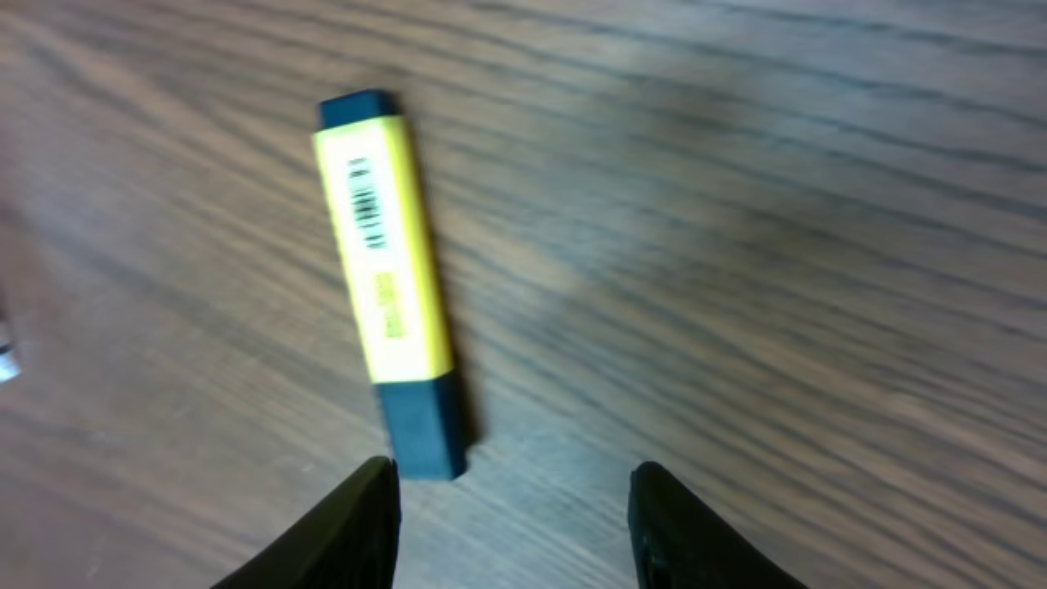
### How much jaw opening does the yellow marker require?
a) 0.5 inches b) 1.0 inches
b

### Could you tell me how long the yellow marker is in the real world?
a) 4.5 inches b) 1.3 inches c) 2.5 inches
a

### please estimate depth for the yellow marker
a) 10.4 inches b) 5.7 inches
b

